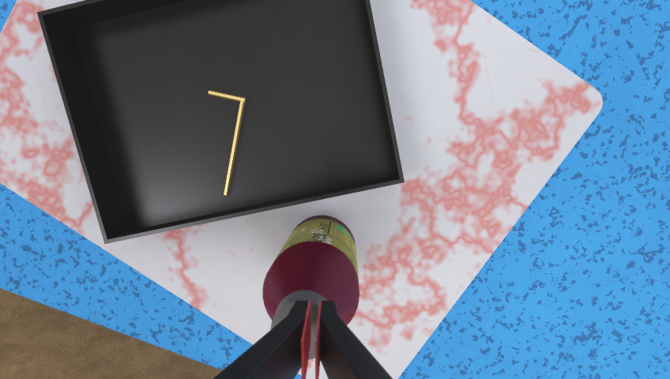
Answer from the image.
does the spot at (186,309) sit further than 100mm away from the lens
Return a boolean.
true
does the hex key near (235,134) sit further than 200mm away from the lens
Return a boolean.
true
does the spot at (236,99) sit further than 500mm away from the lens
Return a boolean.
false
